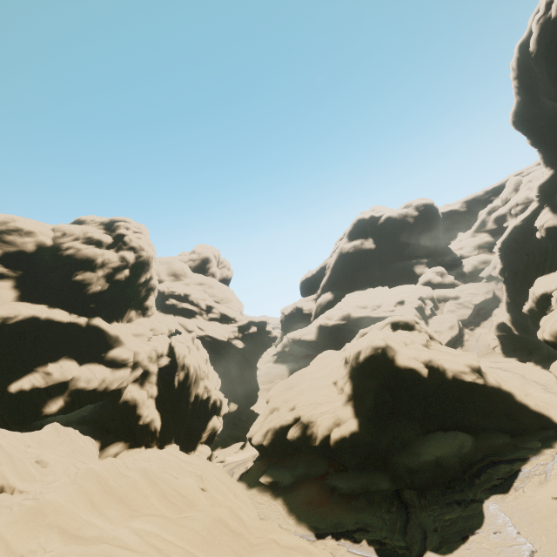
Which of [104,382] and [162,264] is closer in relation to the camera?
[104,382]

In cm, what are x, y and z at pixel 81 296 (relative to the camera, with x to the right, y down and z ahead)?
(-2278, 206, 3219)

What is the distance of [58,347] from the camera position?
95.1 ft

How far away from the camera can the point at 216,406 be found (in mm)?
39719

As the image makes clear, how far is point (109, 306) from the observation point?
3469cm

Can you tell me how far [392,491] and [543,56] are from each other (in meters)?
48.8

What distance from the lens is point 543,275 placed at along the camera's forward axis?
1537 inches

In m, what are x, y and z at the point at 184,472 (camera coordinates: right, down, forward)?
(-4.92, 10.09, 14.52)

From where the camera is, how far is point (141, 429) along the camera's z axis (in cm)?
2797

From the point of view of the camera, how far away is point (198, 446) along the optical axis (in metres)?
34.6

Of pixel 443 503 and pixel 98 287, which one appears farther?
pixel 98 287

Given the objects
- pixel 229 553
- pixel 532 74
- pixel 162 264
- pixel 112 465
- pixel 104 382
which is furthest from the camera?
pixel 162 264

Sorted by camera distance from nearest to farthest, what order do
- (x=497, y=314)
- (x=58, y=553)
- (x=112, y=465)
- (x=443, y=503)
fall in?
(x=58, y=553)
(x=112, y=465)
(x=443, y=503)
(x=497, y=314)

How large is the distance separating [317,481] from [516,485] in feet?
47.9

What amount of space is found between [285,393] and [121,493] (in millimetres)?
28583

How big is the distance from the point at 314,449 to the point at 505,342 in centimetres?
4037

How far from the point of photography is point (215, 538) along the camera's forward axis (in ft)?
23.7

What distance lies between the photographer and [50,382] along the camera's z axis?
26.1 meters

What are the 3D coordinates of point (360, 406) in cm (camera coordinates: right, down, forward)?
(740, 1155, 2506)

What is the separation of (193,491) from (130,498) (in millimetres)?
1974

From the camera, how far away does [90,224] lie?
139ft

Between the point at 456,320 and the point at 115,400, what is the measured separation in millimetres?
61997

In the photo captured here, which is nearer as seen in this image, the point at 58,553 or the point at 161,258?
the point at 58,553
